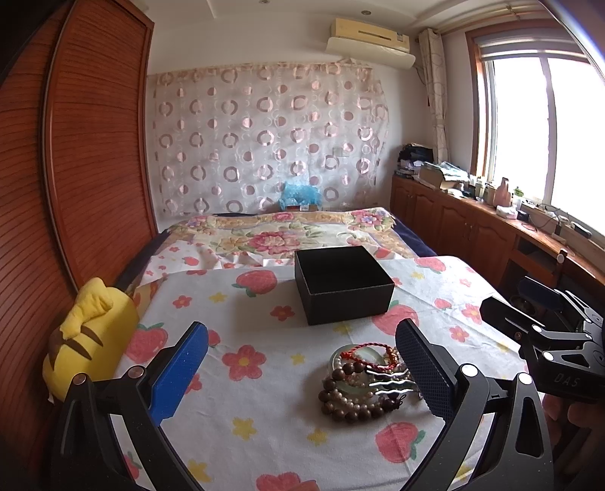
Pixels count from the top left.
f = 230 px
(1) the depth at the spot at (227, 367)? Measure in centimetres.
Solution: 25.2cm, roughly.
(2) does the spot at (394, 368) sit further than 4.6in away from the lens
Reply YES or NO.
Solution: YES
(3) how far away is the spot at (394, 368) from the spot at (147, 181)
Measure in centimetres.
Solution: The distance is about 140.8cm.
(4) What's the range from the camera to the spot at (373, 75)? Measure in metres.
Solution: The depth is 1.676m.
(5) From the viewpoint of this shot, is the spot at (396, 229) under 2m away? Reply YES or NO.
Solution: YES
